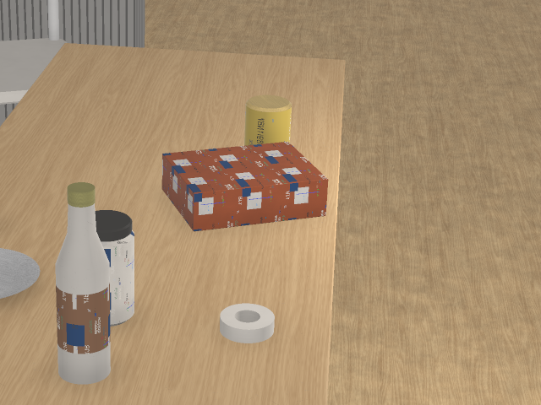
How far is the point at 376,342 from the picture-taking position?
2881 millimetres

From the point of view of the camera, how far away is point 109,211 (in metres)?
1.572

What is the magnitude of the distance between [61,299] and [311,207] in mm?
570

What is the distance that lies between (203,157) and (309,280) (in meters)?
0.328

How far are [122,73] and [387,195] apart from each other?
134.8 cm

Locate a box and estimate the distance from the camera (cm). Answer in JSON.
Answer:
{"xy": [243, 186], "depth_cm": 184.7}

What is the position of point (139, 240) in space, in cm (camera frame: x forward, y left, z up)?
(180.6, 18.6, -5.3)

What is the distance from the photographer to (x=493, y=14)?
219.54 inches

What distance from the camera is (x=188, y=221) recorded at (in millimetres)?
1859

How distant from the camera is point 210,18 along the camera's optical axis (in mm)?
5320

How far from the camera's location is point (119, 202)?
1923 millimetres

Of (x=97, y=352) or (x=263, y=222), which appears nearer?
(x=97, y=352)

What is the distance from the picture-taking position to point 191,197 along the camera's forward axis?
1830 millimetres

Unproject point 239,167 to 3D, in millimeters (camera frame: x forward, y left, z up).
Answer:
(1912, 46, 53)

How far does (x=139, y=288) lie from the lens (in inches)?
65.81

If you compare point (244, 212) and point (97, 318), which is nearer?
point (97, 318)

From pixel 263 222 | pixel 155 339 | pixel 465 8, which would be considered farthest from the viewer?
pixel 465 8

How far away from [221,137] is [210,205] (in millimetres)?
385
